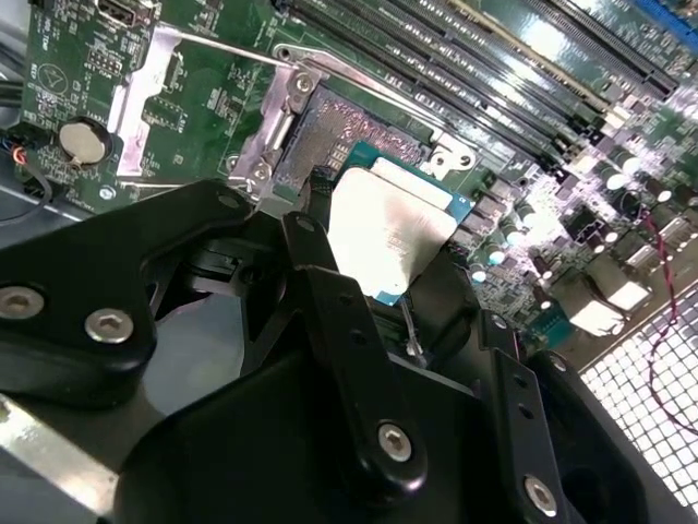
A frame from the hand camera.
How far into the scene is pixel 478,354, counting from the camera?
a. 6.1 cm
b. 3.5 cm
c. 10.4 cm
c.
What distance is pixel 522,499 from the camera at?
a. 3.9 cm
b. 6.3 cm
b.
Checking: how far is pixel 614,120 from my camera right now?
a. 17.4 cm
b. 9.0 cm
a.
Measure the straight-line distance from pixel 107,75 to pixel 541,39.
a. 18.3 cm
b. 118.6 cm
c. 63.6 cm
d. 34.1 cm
a.
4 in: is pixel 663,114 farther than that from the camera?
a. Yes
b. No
a.
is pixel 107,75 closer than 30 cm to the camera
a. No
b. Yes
b.
